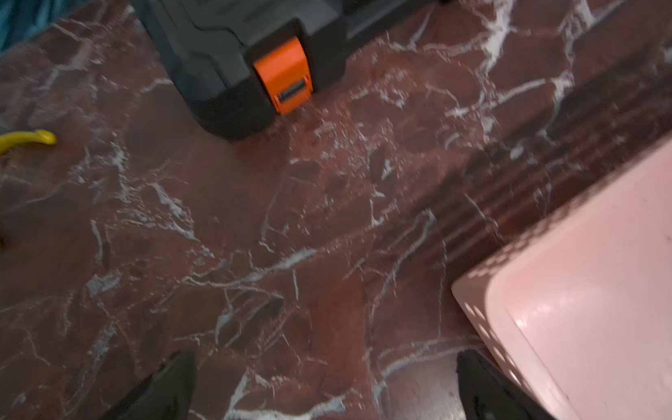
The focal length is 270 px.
For the spot at (x=555, y=86) versus the pink perforated basket located at (x=611, y=280), the deeper object is the spot at (x=555, y=86).
The spot at (x=345, y=313) is at a depth of 21.4 cm.
The distance between the lens and the spot at (x=543, y=237) is 14.4 cm.
The picture puts the spot at (x=539, y=312) at a depth of 20.3 cm.
The distance between the lens and the spot at (x=359, y=209) is 23.0 cm.
